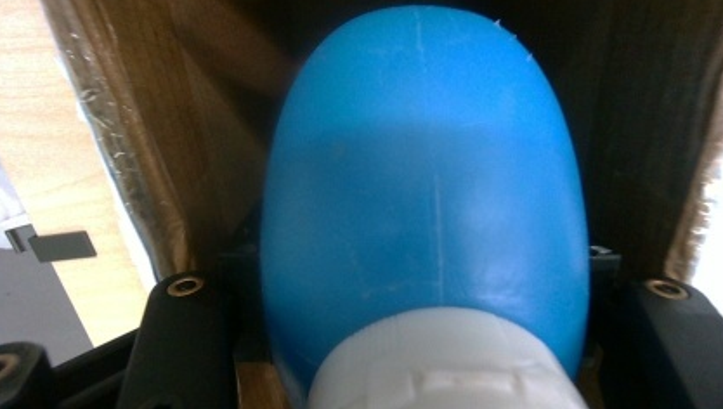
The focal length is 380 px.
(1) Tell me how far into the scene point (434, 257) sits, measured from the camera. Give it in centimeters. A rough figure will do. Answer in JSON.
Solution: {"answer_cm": 6}
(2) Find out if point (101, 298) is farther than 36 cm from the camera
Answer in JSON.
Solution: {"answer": false}
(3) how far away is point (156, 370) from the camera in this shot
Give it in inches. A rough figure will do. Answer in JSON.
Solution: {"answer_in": 2}
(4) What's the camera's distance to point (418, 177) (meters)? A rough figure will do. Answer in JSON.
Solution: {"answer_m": 0.06}
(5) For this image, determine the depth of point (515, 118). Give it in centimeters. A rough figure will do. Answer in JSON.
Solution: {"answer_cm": 7}
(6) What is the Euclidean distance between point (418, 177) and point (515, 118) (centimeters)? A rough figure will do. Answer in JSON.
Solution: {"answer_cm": 2}
